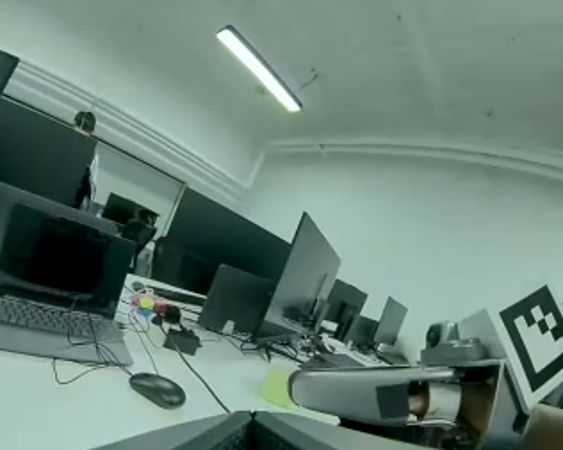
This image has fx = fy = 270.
camera distance: the point at (371, 281) less than the mouse at pixel (154, 388)? Return JSON. Answer: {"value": false}
camera distance: the point at (314, 185) less than the point at (282, 248)? Return JSON. Answer: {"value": false}
camera distance: the point at (321, 429) less than the point at (398, 310)? Return JSON. Answer: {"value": true}
camera distance: the point at (223, 273) less than the point at (252, 104)? Return JSON. Answer: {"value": true}
Estimate the distance that separates the mouse at pixel (154, 388) and the point at (282, 248). Measure in cm. Round it. Return JSON. Answer: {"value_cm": 95}
dist the point at (398, 310) to the point at (314, 185), in cm? Round it. Return JSON. Answer: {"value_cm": 196}
